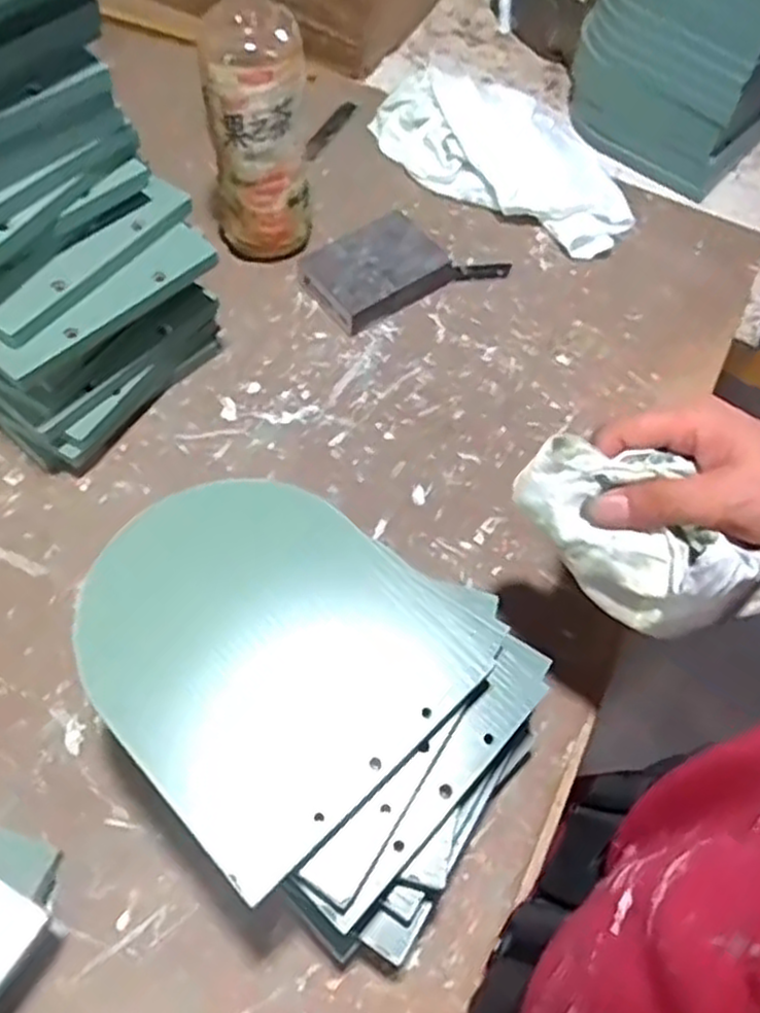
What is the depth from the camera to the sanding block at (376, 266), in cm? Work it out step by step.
Opposite edges: (318, 303), (434, 241)
Physical size across the line of sight ≈ 10.2 cm
Apparent size = sqrt((434 - 318)^2 + (303 - 241)^2) = 132 px
Focal length ≈ 760 px
Depth = focal length * physical size / apparent size = 760 * 10.2 / 132 = 58.7 cm
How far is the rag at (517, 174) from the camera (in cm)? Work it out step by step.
Opposite edges: (381, 104), (634, 223)
Physical size across the line of sight ≈ 24.2 cm
Apparent size = sqrt((634 - 381)^2 + (223 - 104)^2) = 280 px
Depth = focal length * physical size / apparent size = 760 * 24.2 / 280 = 65.7 cm
